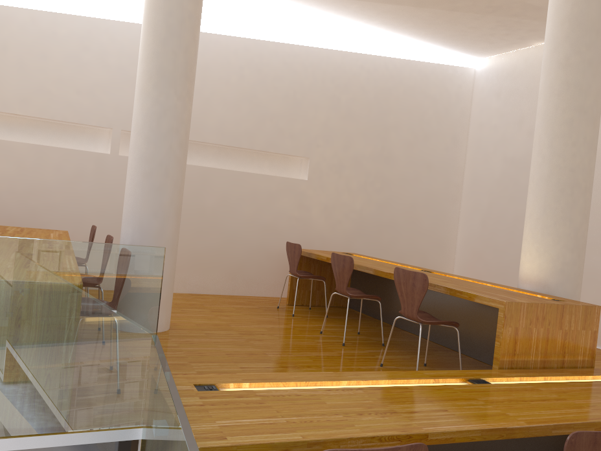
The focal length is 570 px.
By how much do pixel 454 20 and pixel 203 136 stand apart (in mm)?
2949

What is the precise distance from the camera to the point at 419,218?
733cm

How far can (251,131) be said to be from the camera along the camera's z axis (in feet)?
21.0

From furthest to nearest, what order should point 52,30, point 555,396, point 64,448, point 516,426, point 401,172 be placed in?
point 401,172 → point 52,30 → point 555,396 → point 64,448 → point 516,426

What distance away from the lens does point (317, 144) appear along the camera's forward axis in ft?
22.0

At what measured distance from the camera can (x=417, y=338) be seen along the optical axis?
5044 mm

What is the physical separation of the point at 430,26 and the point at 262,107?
2074mm

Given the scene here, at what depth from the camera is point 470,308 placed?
4.56m

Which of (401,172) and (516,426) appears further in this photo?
(401,172)

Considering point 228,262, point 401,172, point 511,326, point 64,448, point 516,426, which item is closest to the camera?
point 516,426

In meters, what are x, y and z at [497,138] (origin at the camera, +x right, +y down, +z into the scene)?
(2.42, -1.06, 7.05)

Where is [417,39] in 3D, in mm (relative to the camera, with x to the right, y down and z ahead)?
(1412, -2249, 6918)

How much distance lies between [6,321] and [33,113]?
391cm

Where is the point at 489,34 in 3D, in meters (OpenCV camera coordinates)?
(2.12, -2.14, 6.39)

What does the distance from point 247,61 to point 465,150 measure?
313 cm

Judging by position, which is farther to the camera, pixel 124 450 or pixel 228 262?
pixel 228 262

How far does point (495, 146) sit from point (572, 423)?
5160mm

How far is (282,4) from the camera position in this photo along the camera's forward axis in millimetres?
6253

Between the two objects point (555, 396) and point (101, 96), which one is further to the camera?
point (101, 96)

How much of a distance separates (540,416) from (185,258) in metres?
4.39

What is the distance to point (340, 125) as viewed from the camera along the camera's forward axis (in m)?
6.81

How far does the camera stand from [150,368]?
237 centimetres

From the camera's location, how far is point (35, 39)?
5493mm
